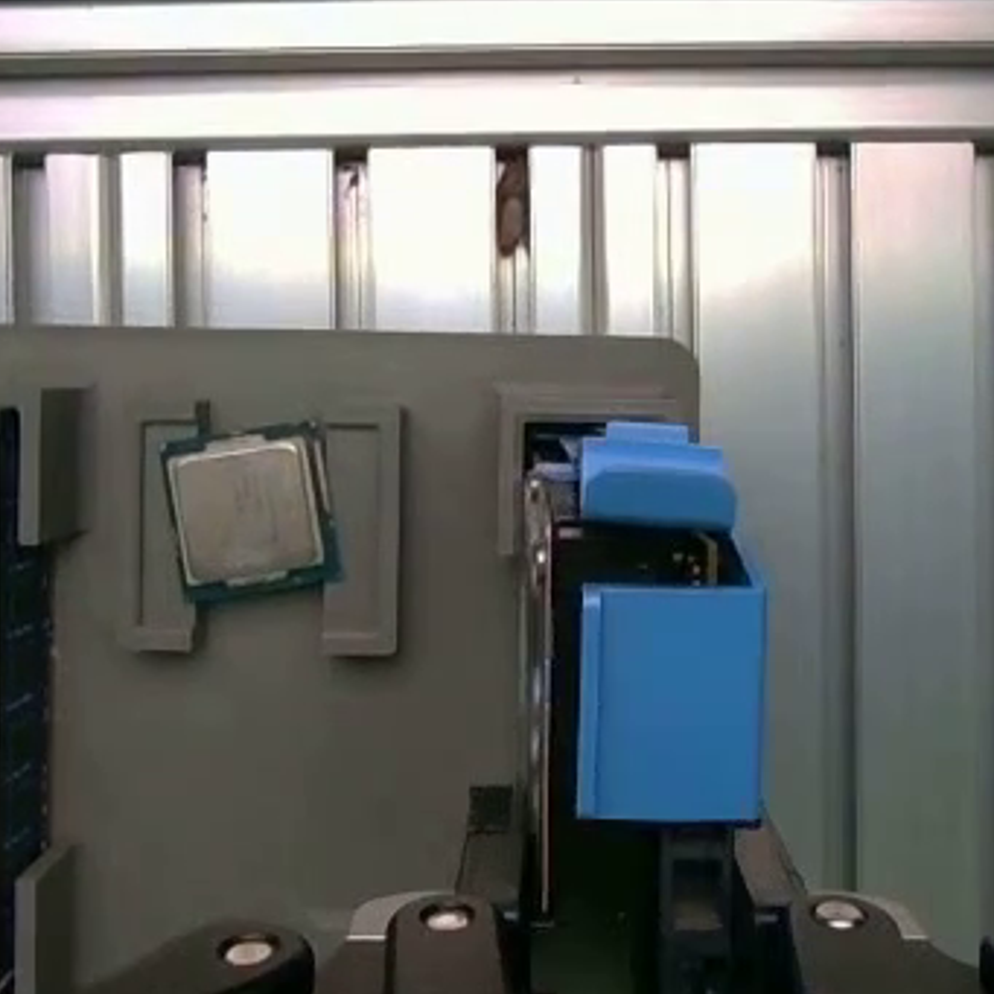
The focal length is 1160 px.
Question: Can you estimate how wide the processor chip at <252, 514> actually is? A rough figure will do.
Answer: Close to 4 cm.

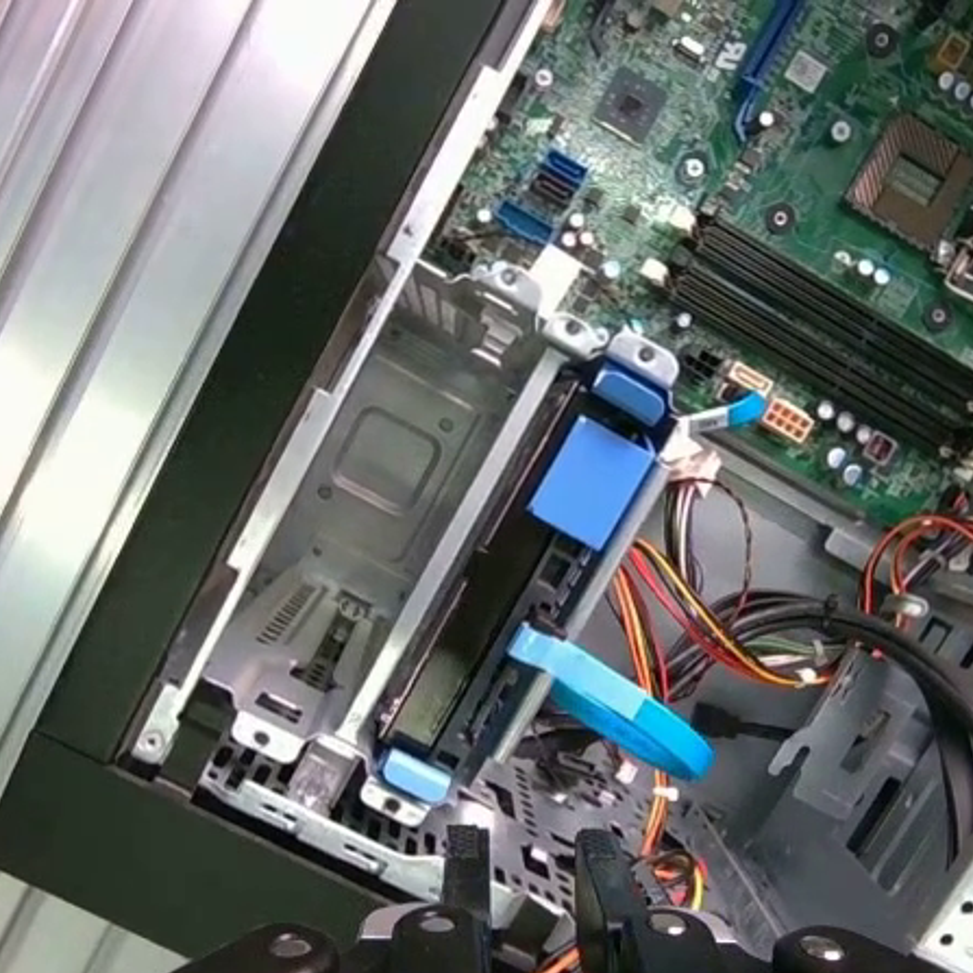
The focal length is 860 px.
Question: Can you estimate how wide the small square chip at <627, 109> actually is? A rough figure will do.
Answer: Close to 2 cm.

